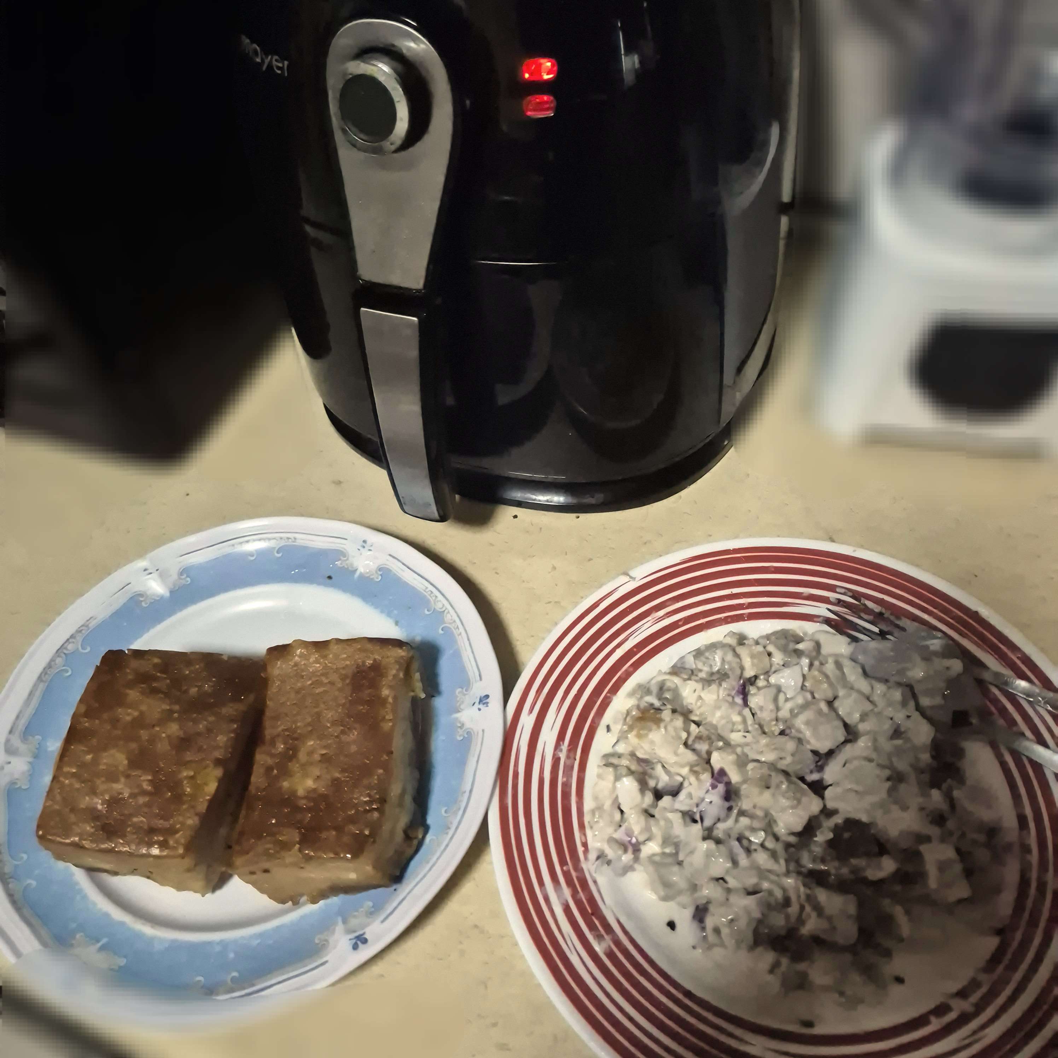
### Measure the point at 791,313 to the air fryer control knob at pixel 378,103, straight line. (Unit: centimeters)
Around 39.1 cm.

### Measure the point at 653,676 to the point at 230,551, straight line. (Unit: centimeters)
Around 30.9 cm.

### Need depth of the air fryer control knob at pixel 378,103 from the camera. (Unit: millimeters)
Around 642 mm.

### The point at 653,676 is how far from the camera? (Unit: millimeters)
Around 801 mm.

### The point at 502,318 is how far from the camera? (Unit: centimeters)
Around 74.5 cm.

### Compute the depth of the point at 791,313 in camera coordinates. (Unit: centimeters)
Around 92.8 cm.

